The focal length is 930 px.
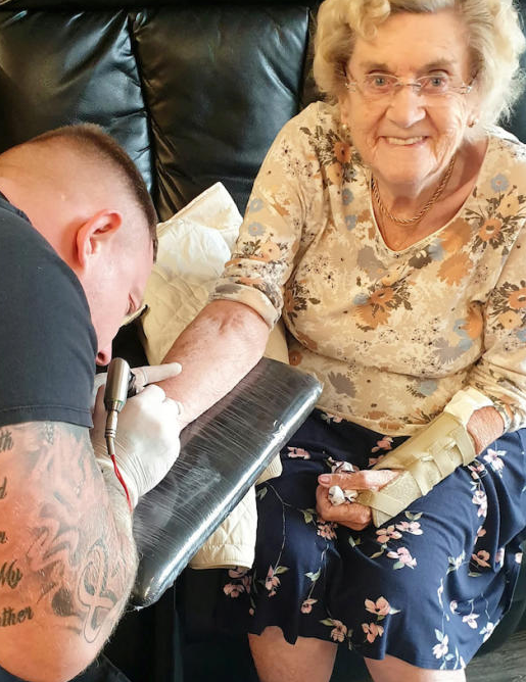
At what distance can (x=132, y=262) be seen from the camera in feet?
3.48

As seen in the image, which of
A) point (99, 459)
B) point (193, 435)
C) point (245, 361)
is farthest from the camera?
point (245, 361)

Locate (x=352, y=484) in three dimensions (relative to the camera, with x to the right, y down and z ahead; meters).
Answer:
(0.13, 0.21, 1.35)

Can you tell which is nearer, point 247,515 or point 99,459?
point 99,459

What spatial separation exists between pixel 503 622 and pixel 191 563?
2.12 ft

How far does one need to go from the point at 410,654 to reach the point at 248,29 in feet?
4.19

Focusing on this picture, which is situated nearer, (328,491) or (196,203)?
(328,491)

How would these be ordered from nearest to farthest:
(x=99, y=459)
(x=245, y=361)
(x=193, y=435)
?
(x=99, y=459) → (x=193, y=435) → (x=245, y=361)

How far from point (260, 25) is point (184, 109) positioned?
0.23 m

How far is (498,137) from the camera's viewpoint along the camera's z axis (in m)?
1.46

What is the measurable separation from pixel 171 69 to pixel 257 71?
18 cm

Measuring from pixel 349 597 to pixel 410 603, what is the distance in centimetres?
8

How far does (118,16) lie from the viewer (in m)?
1.90

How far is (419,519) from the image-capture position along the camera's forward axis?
1323 millimetres

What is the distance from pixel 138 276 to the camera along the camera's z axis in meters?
1.08

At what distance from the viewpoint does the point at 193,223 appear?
1641 mm

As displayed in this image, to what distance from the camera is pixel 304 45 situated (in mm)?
1976

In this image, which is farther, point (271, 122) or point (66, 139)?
point (271, 122)

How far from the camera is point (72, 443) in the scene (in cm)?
74

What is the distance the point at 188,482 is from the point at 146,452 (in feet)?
0.18

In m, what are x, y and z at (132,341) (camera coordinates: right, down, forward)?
(-0.22, 0.00, 1.54)

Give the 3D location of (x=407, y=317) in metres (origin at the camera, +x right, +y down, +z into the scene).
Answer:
(0.22, -0.03, 1.44)

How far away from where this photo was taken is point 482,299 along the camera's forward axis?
1.43 metres
